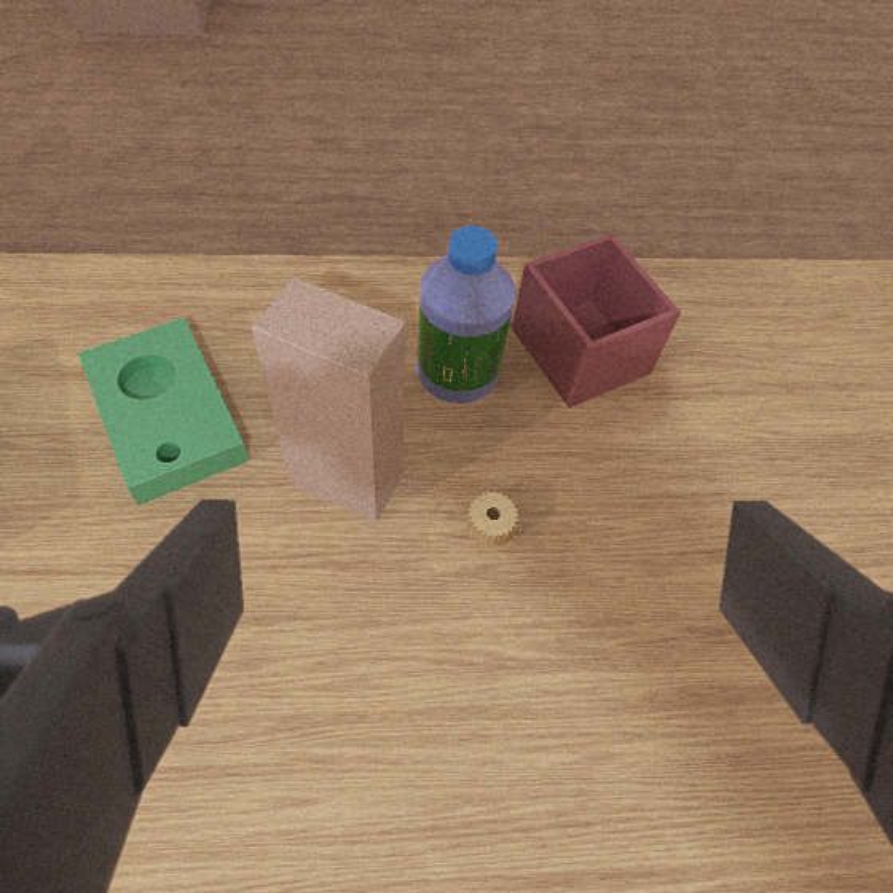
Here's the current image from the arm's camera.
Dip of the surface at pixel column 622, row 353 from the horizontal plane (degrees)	90
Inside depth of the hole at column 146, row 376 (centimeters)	1.4
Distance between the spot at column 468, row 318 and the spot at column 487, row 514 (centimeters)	13.0
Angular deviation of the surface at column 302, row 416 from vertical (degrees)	0
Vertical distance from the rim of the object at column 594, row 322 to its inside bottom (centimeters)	6.7
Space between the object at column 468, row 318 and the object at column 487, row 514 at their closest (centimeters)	8.5
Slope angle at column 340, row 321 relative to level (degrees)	0
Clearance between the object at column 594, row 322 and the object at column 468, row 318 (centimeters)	2.6
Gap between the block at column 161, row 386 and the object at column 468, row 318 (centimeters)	13.9
